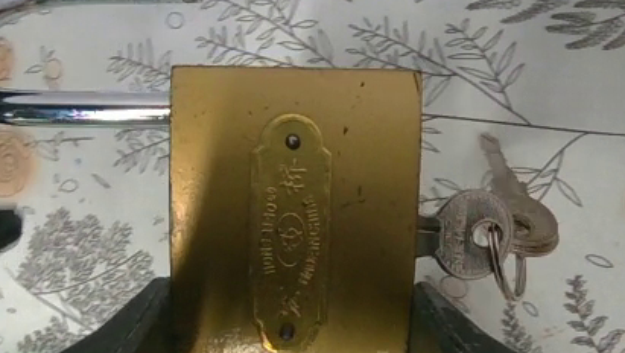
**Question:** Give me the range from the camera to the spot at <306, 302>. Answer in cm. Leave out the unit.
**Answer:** 13

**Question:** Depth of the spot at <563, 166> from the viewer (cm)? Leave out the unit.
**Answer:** 18

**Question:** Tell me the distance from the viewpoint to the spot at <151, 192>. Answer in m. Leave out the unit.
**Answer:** 0.23

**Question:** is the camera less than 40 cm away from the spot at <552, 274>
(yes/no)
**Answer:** Yes.

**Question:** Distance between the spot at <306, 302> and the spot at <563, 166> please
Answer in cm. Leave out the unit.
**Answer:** 9

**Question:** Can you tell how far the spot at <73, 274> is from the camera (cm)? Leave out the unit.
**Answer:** 25

